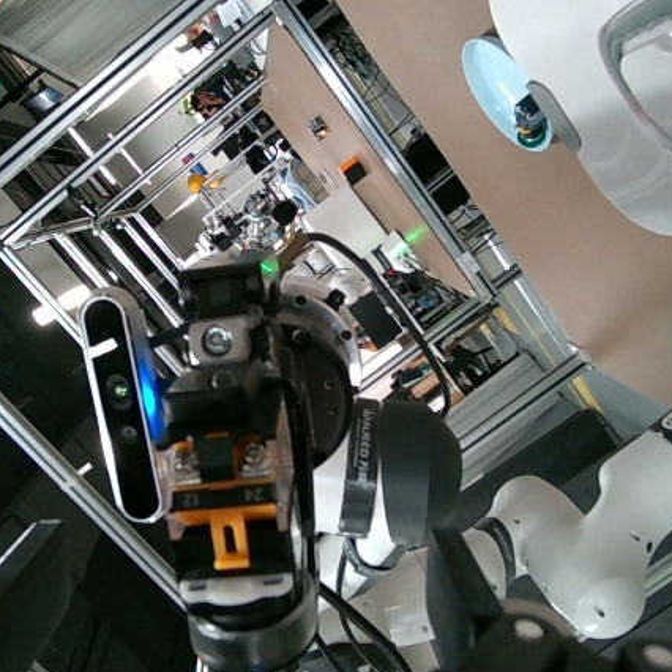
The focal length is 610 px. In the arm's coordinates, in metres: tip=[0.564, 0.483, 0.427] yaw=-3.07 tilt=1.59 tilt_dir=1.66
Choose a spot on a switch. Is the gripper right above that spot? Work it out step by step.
Switch: at (234, 489)
Spot straight below the gripper: right of the image
Offset right in the image ≈ -0.009 m
Offset up in the image ≈ -0.015 m
Image right, in the arm's axes = (cos(yaw), sin(yaw)) = (cos(-3.07), sin(-3.07)) = (-0.997, -0.072)
Image up, in the arm's axes = (-sin(yaw), cos(yaw)) = (0.072, -0.997)
Move = offset right · image right + offset up · image up = -0.009 · (-0.997, -0.072) + (-0.015) · (0.072, -0.997) = (0.008, 0.016) m
New position = tip + move = (0.564, 0.483) + (0.008, 0.016) = (0.572, 0.499) m
Distance to move = √(0.008² + 0.016²) = 0.018 m
Lined up (within 0.02 m)? 0.018 < 0.02, so yes
